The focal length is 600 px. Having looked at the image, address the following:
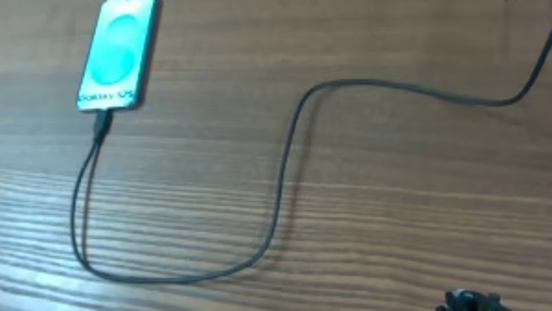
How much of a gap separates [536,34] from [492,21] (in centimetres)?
3.5

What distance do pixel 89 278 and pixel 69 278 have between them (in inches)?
0.78

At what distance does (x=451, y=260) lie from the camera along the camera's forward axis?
0.462m

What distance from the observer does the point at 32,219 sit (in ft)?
1.775

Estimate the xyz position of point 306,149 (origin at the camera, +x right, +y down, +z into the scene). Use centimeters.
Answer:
(2.3, -0.5, 52.3)

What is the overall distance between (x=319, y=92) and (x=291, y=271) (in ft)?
0.532

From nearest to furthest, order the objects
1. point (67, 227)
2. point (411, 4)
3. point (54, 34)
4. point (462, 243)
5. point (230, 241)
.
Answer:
point (462, 243) → point (230, 241) → point (67, 227) → point (411, 4) → point (54, 34)

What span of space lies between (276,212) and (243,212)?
2.8cm

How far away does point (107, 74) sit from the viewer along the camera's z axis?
0.595 m

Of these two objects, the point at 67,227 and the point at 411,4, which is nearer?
the point at 67,227

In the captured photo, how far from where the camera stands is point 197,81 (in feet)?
1.899

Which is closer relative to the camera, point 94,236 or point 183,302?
point 183,302

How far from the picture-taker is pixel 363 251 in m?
0.475

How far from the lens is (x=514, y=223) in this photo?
466 millimetres

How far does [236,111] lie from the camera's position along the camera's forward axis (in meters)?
0.554

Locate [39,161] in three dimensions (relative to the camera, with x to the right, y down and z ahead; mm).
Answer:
(-237, 7, 572)

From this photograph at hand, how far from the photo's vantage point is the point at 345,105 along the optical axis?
0.536m

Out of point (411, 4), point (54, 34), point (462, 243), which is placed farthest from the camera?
point (54, 34)

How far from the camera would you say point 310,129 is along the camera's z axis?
530mm

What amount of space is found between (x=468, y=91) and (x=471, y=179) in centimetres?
7.9

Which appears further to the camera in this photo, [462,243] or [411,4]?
[411,4]

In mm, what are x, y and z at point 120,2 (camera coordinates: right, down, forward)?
(-174, -171, 641)

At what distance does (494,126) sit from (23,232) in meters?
0.415
